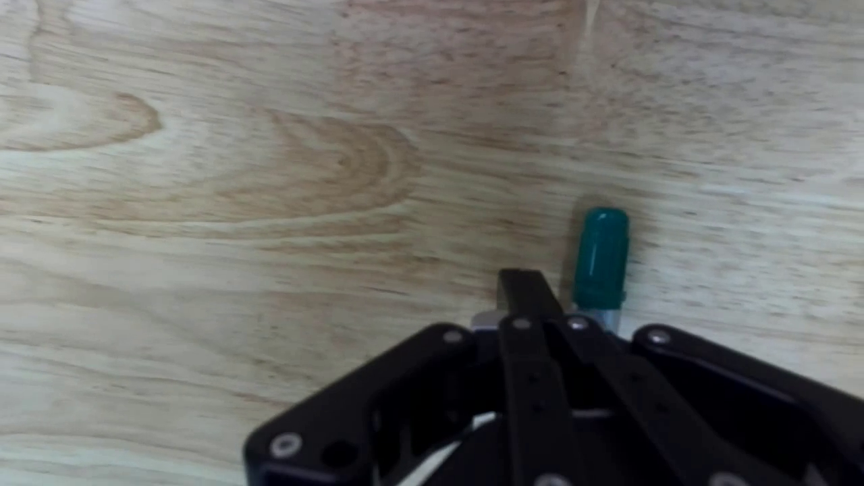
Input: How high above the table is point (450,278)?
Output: 0.000 meters.
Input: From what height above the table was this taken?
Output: 0.179 meters.
